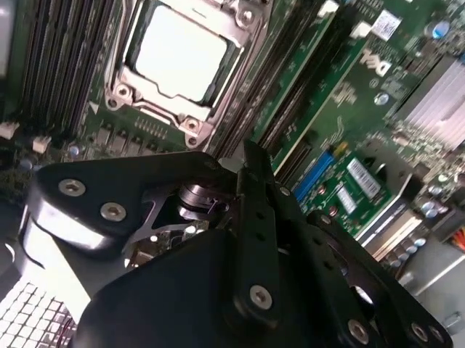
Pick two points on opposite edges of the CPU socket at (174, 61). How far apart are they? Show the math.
Actual size ≈ 7.7 cm
Edge pixels: (113, 47), (242, 77)
Size in the image = √((242 - 113)² + (77 - 47)²) = 132 px
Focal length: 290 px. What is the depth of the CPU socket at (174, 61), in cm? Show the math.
Distance from the camera = focal length × actual size / size in the image = 290 × 7.7 / 132 = 16.9 cm
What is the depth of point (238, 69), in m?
0.170
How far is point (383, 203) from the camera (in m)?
0.136
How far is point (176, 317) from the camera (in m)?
0.060
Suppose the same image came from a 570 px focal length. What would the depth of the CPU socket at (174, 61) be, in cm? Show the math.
Distance from the camera = focal length × actual size / size in the image = 570 × 7.7 / 132 = 33.2 cm
